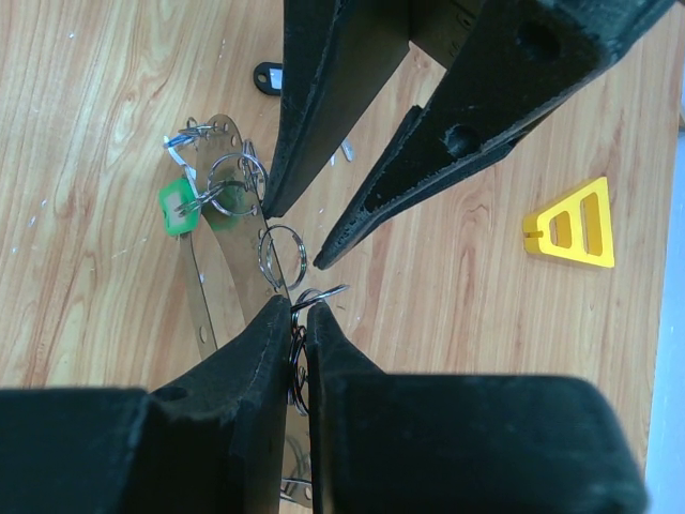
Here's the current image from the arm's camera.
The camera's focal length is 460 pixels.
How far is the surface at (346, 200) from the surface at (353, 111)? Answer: 18 centimetres
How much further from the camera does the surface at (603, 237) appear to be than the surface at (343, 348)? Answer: 39 centimetres
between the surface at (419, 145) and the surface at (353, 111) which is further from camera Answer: the surface at (353, 111)
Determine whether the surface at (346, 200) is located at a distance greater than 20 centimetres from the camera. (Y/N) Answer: Y
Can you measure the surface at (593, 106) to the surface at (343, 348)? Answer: 52 centimetres
